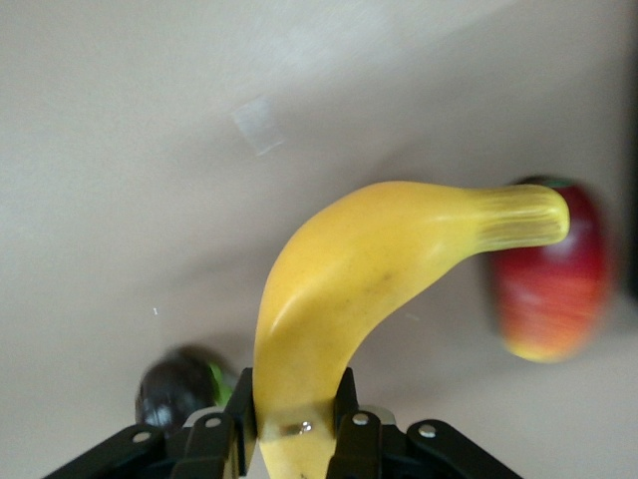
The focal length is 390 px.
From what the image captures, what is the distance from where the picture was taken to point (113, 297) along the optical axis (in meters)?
0.292

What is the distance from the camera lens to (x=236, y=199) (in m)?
0.256

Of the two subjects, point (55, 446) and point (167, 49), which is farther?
point (55, 446)

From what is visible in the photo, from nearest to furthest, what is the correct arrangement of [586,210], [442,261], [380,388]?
1. [442,261]
2. [586,210]
3. [380,388]

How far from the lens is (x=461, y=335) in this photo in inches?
11.56

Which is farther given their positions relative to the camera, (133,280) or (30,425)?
(30,425)

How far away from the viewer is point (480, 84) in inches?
8.73

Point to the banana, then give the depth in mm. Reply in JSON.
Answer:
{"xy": [348, 268], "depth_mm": 116}

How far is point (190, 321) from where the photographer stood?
29.8 centimetres

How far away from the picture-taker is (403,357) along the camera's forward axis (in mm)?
305

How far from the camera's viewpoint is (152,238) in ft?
0.886

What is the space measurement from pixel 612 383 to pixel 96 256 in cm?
41.1

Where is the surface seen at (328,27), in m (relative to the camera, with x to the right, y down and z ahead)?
(0.004, -0.120, 0.213)

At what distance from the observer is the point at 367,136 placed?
0.236 meters

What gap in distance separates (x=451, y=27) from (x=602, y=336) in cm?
24.9

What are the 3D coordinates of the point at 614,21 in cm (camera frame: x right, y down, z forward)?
(15.7, -11.9, 20.7)

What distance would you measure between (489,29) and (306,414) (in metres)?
0.216

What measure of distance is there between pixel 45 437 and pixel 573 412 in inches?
18.65
